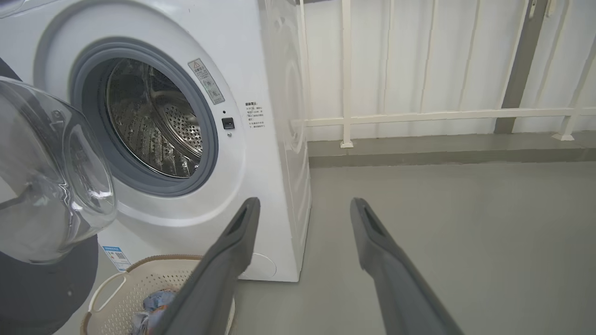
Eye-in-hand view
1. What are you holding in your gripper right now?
I'm not holding anything; my gripper fingers are open and empty.
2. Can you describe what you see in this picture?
A white front-loading washing machine stands with its door open on a grey floor, with a laundry basket in front of it, a white railing to the right and two dark gripper fingers in the foreground.
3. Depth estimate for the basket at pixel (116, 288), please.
513 millimetres.
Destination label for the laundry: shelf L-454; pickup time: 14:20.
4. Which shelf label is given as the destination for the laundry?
The laundry should go to shelf L-454.
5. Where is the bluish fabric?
The bluish fabric is in the laundry basket on the floor.
